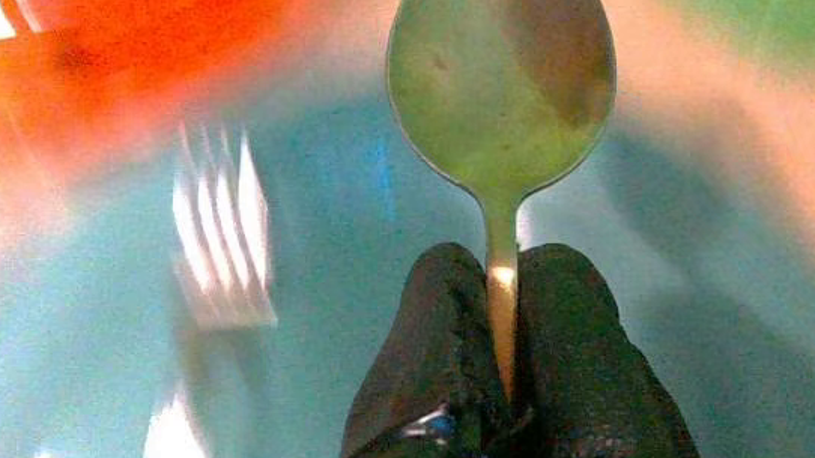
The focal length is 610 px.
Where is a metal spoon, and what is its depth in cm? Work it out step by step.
Position in the image: (502, 38)
Opposite edges: (432, 166), (614, 91)
Size in the image = sqrt((614 - 432)^2 + (166 - 91)^2) = 197 px
True size ≈ 3.9 cm
Depth = focal length * true size / size in the image = 610 * 3.9 / 197 = 12.1 cm
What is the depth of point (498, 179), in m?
0.111
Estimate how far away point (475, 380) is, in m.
0.063
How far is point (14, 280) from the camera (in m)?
0.149
